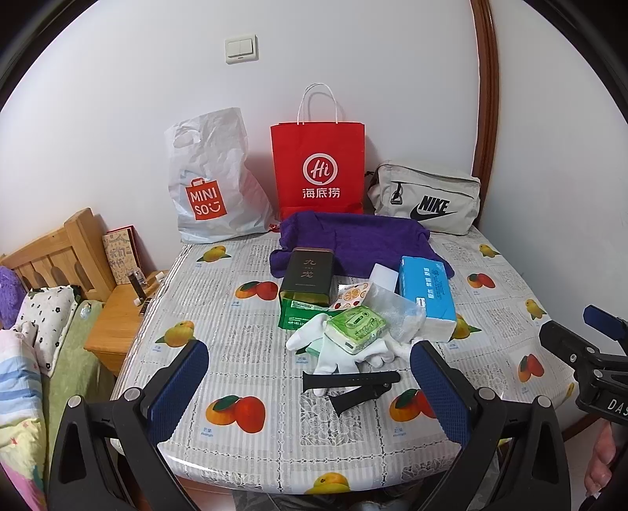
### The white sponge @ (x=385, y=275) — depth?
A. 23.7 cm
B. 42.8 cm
B

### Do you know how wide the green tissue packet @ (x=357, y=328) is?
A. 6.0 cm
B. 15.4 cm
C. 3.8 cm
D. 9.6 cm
A

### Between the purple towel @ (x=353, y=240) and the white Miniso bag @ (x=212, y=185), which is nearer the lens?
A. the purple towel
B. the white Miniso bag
B

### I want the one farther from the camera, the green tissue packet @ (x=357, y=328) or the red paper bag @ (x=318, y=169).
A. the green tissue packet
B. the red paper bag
B

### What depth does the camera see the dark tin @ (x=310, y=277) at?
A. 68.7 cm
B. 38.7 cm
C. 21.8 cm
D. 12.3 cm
B

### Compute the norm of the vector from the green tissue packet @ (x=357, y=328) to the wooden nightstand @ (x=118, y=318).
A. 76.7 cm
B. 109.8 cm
A

